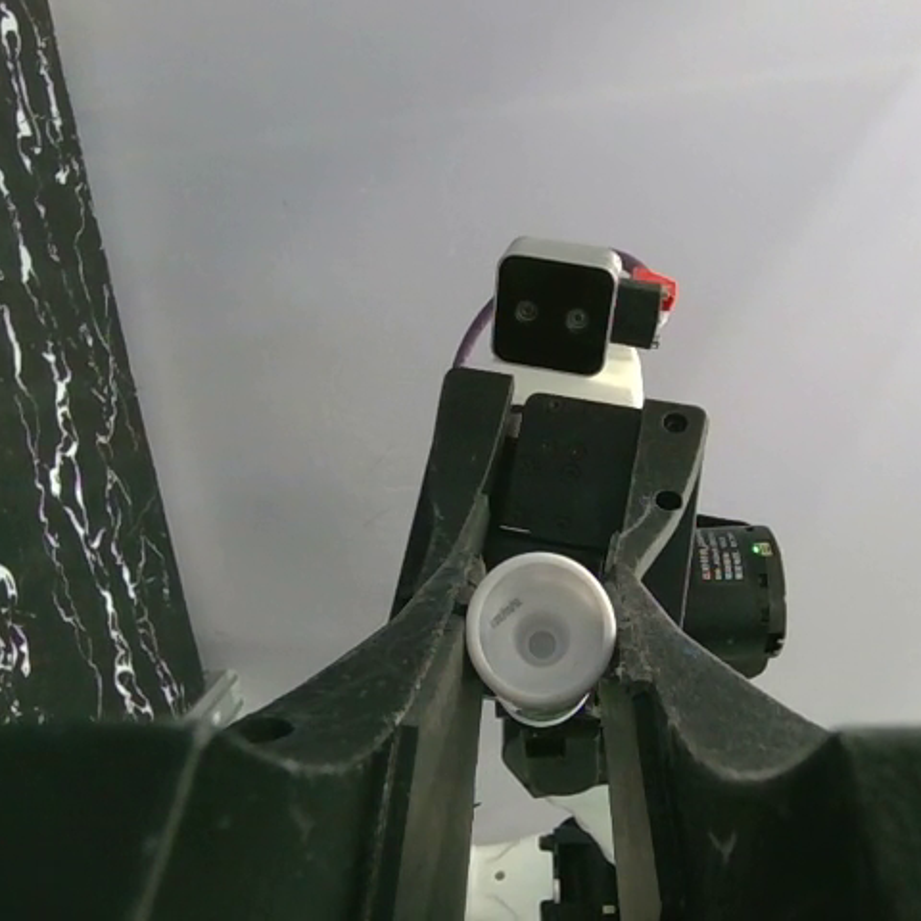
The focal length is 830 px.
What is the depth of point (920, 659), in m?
0.803
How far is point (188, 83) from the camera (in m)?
0.725
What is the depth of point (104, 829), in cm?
3.1
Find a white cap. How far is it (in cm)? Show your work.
Location: (542, 628)
Edges: (492, 570), (588, 690)
Span in the image = √((588 − 492)² + (690 − 570)²) = 154 px
True span ≈ 2.2 cm
Depth = focal length × true span / span in the image = 830 × 2.2 / 154 = 11.9 cm
